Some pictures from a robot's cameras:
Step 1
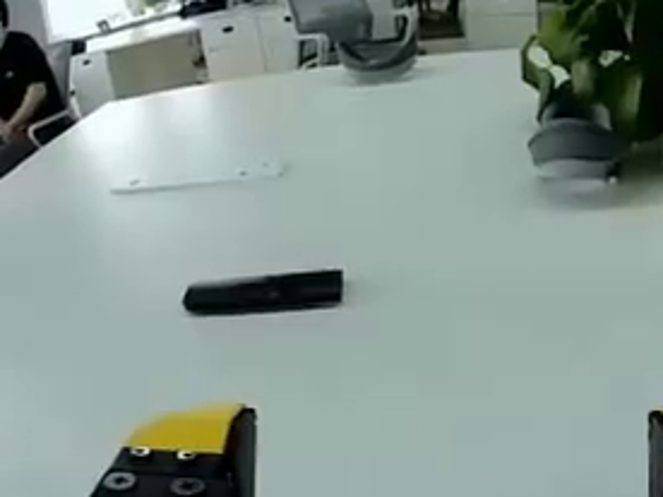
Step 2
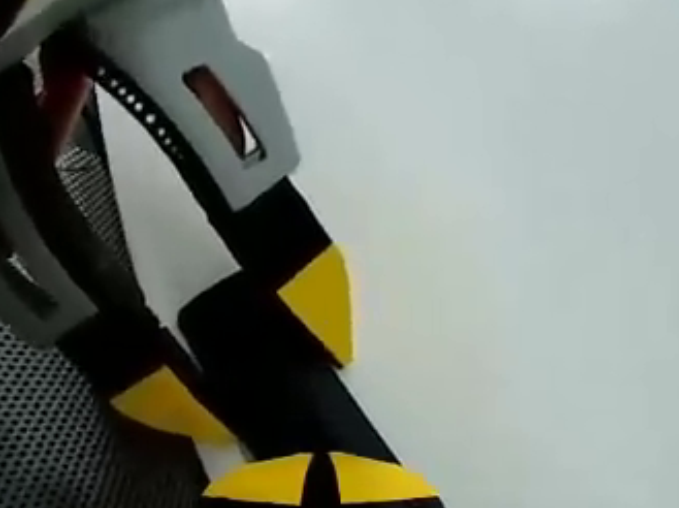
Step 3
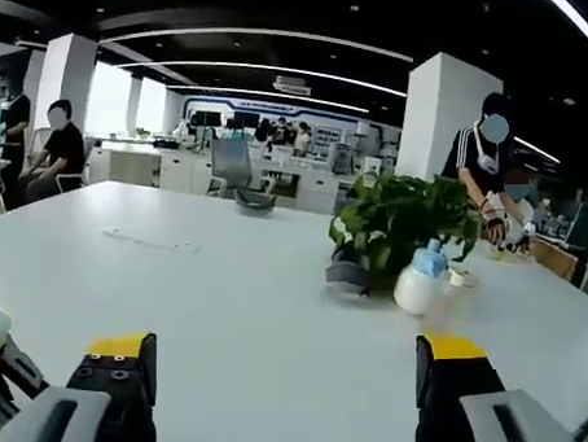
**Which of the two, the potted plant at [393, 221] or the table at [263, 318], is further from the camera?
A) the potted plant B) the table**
A

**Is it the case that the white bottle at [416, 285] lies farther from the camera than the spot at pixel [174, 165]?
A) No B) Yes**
A

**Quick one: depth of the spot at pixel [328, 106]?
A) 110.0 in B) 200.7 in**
B

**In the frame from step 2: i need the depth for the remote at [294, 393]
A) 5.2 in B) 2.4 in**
A

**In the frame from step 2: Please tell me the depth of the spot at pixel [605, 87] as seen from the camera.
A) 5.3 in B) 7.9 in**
B

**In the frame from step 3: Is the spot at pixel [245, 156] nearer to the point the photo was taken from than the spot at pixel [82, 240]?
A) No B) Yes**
A

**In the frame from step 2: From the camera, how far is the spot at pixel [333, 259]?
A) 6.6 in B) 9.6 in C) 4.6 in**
C

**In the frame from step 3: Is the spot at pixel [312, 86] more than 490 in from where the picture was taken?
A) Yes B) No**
B

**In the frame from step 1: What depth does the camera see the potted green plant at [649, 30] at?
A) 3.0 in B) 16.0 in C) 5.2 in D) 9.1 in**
B

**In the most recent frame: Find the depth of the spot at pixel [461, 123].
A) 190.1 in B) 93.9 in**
B

